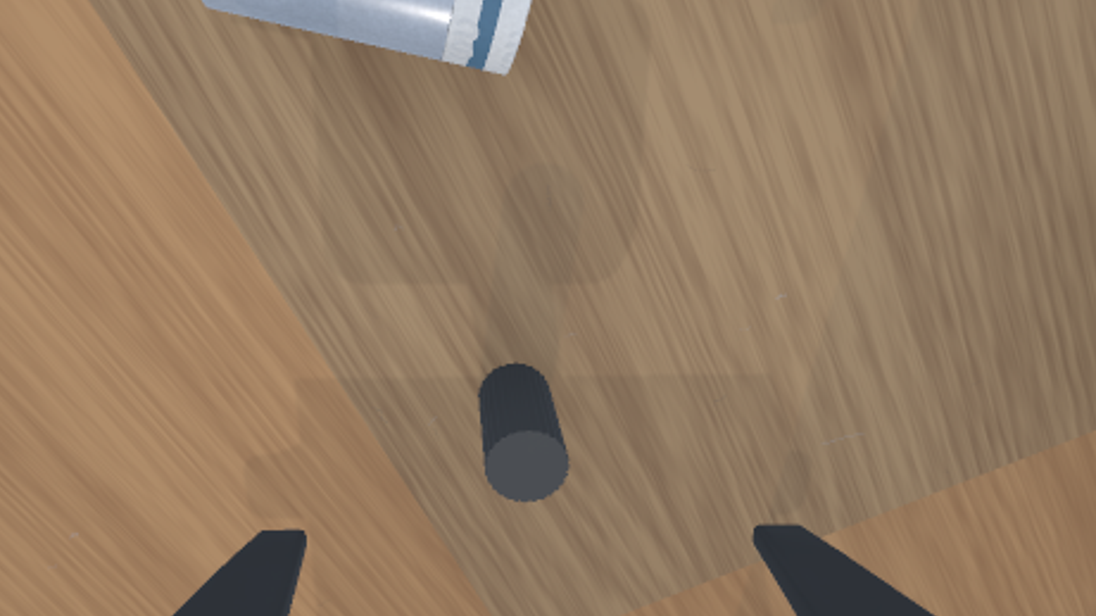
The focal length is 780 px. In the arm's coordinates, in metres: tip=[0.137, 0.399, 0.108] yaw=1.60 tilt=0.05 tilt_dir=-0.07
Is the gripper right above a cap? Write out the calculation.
Cap: at (521, 434)
Where the gripper would land: (517, 463)
Gap right in the image: about 0.000 m
Gap up in the image: about 0.006 m
Image right, in the arm's axes = (cos(yaw), sin(yaw)) = (cos(1.60), sin(1.60)) = (-0.029, 1.000)
Image up, in the arm's axes = (-sin(yaw), cos(yaw)) = (-1.000, -0.029)
Move = gap right * image right + gap up * image up = 0.000 * (-0.029, 1.000) + 0.006 * (-1.000, -0.029) = (-0.006, 0.000) m
New position = tip + move = (0.137, 0.399) + (-0.006, 0.000) = (0.131, 0.399) m
Length of the move = sqrt((-0.006)^2 + 0.000^2) = 0.006 m
Lined up (within 0.02 m)? 0.006 < 0.02, so yes
